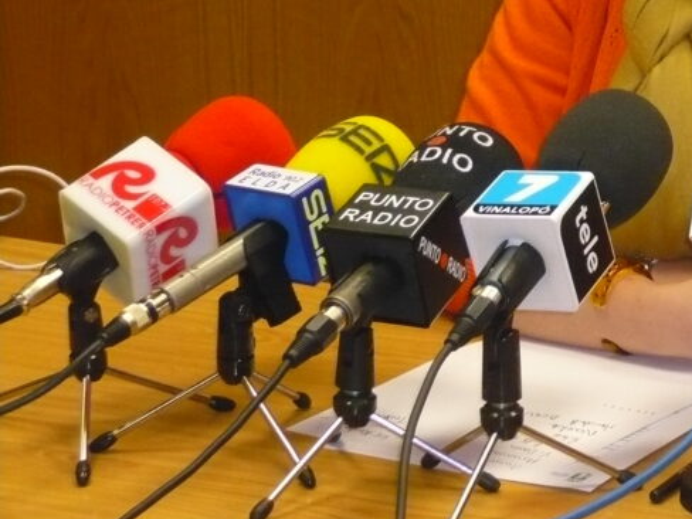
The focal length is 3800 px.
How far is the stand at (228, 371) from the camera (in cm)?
232.3
